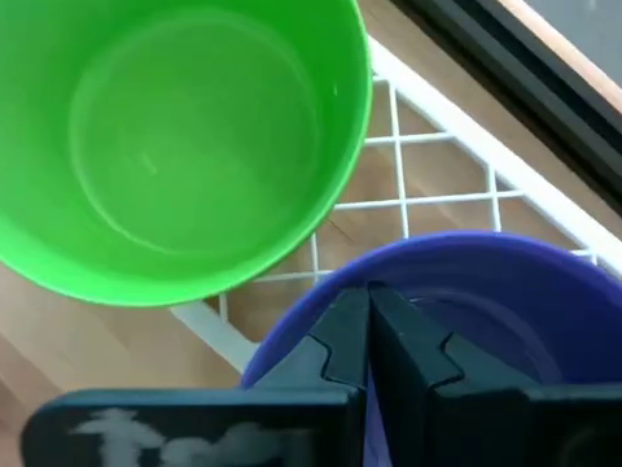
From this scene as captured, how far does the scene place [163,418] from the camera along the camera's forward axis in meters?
0.03

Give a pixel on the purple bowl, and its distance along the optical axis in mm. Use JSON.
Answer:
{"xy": [544, 311], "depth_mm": 126}

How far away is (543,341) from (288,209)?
0.314 ft

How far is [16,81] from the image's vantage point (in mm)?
131

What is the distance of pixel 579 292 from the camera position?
11.1 centimetres

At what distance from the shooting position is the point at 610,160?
0.498ft

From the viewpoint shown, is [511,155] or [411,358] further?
[511,155]

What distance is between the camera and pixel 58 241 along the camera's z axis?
12.3cm

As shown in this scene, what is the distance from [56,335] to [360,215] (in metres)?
0.13

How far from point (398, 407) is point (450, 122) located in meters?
0.12

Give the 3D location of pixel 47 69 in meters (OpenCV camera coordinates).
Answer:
(-0.083, -0.052, 0.137)

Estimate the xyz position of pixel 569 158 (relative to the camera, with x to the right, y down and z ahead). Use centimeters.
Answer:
(10.4, -3.0, 16.3)

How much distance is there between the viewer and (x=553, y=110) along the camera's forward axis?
15.6cm

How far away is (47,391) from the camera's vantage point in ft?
0.57

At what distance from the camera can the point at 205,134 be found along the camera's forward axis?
15.7 centimetres

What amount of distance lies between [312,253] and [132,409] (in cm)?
13.1

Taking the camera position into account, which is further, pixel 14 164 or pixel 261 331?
pixel 261 331
